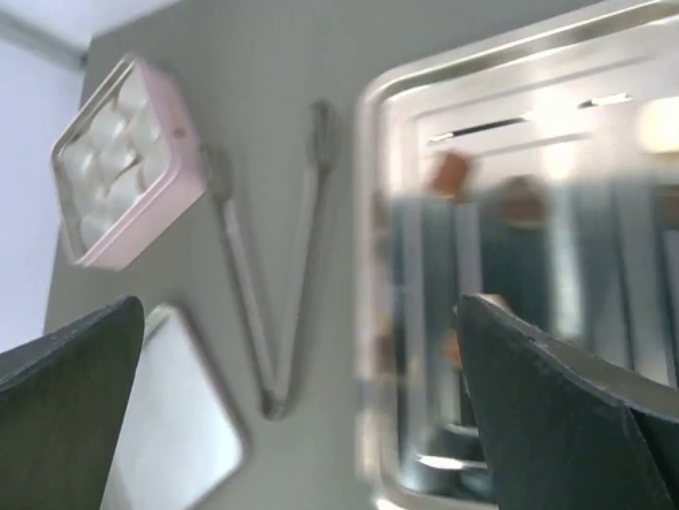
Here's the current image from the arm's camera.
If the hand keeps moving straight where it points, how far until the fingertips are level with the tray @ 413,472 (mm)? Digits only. 30
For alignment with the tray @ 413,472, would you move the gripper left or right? right
